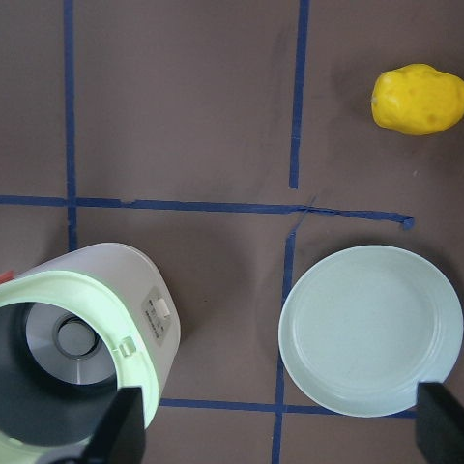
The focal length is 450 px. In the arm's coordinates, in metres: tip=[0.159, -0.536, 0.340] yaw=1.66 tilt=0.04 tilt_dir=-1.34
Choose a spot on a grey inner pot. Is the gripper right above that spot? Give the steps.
Grey inner pot: pixel (43, 410)
Going straight down, the gripper lands at: (266, 246)
Error right in the image: about -0.220 m
Error up in the image: about -0.141 m
Image right, in the arm's axes = (cos(yaw), sin(yaw)) = (cos(1.66), sin(1.66)) = (-0.089, 0.996)
Image up, in the arm's axes = (-sin(yaw), cos(yaw)) = (-0.996, -0.089)
Move = error right * image right + error up * image up = -0.220 * (-0.089, 0.996) + (-0.141) * (-0.996, -0.089) = (0.160, -0.207) m
Goal = tip + move = (0.159, -0.536) + (0.160, -0.207) = (0.319, -0.743) m
Length of the move = sqrt(0.160^2 + (-0.207)^2) = 0.262 m
Lined up (within 0.02 m)? 0.262 >= 0.02, so no
